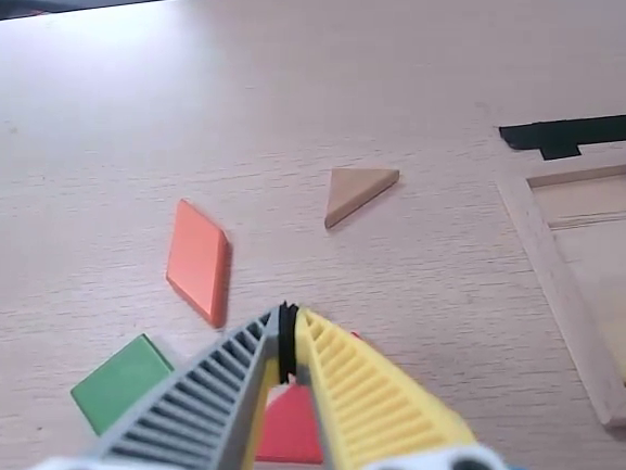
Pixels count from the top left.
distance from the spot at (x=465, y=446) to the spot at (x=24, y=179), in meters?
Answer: The spot at (x=465, y=446) and the spot at (x=24, y=179) are 0.286m apart.
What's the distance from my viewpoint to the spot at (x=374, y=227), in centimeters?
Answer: From the lens, the spot at (x=374, y=227) is about 23.8cm away.
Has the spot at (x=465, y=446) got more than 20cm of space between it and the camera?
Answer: no
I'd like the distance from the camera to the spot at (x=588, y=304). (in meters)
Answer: The spot at (x=588, y=304) sits 0.203m from the camera.
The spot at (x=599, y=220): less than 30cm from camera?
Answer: yes
